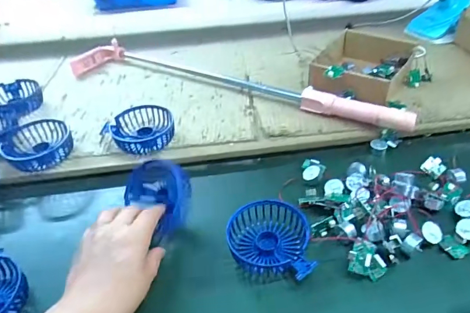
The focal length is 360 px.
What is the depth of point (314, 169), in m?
0.491
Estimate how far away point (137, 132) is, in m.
0.523
